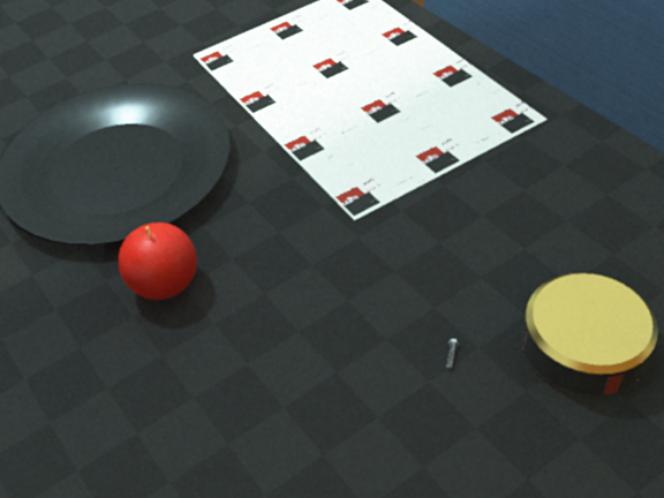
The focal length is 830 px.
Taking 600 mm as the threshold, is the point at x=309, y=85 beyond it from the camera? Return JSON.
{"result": true}
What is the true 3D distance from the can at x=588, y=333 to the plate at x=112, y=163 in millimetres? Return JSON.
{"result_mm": 439}
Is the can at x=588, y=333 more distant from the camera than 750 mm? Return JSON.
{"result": false}
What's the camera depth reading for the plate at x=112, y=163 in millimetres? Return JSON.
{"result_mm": 751}
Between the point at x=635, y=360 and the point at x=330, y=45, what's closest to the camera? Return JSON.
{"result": "point at x=635, y=360"}
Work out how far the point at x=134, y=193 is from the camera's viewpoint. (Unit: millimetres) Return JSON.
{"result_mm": 723}
